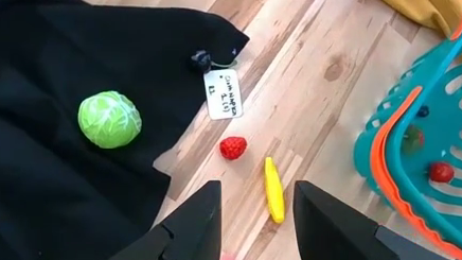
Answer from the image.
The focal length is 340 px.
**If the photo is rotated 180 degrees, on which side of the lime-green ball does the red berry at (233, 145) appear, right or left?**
Left.

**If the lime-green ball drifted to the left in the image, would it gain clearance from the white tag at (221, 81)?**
Yes.

